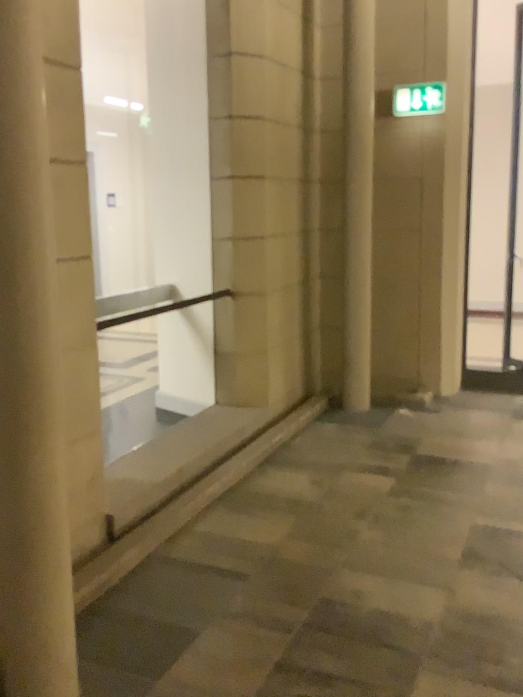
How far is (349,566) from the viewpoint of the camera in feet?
9.95

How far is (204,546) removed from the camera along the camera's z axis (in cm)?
322

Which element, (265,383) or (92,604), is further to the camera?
(265,383)

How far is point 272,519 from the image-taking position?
137 inches

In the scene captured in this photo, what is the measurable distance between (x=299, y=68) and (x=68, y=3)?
2.37m

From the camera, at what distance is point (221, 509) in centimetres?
359

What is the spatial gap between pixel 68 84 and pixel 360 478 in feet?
8.16

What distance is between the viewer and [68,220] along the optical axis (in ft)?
9.75

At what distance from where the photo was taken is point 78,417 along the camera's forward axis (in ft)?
10.3

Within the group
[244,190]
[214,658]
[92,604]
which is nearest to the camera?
[214,658]

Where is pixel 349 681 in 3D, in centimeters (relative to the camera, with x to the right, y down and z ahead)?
(28, 106, 232)

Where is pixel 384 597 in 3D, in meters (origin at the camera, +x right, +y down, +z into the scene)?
(0.47, 0.96, 2.81)

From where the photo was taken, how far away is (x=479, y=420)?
4.90 m

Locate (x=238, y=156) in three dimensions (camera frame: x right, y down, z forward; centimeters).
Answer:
(-16, -129, 469)

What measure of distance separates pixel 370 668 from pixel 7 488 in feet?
4.27

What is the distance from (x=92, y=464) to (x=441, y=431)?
2.37 meters

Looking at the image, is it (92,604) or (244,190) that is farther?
(244,190)

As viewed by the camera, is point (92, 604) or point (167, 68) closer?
point (92, 604)

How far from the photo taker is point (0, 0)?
5.89 ft

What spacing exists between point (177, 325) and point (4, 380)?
284 cm

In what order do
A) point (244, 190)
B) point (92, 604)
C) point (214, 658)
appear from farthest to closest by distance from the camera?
point (244, 190) → point (92, 604) → point (214, 658)

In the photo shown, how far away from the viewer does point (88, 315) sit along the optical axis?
3277 mm

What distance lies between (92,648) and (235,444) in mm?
1976
